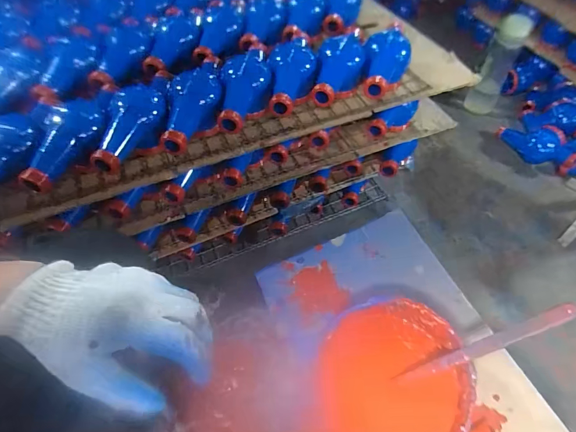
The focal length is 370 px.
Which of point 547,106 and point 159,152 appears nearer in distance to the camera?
point 159,152

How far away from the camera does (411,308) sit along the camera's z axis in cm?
41.8

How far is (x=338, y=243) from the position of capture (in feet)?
1.86

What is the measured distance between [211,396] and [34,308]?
0.49 metres

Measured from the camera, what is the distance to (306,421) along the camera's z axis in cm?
63.0

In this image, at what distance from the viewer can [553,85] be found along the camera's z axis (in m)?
1.12

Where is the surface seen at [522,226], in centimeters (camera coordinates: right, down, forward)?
(55.7, 2.6, 88.3)

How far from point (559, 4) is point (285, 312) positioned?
48.54 inches

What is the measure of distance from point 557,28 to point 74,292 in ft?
4.59

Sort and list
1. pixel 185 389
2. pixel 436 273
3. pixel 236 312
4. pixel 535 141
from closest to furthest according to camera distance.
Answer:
1. pixel 436 273
2. pixel 185 389
3. pixel 236 312
4. pixel 535 141

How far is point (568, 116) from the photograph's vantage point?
1006 mm

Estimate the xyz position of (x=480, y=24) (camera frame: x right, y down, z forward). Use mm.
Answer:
(677, -673, 1307)

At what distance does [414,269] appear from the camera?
0.54m

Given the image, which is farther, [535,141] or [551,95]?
[551,95]

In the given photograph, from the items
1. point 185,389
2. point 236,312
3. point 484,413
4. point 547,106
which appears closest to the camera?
point 484,413

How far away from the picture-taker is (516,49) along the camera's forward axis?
3.299 ft

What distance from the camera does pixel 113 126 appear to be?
1.859 ft

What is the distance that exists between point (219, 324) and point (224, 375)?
0.10 metres

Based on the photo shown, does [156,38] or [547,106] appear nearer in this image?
[156,38]

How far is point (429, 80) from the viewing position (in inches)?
29.77

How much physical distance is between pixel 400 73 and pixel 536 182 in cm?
54.3

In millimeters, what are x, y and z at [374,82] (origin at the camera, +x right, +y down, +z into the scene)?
(147, -225, 628)

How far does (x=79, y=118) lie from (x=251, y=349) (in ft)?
1.63
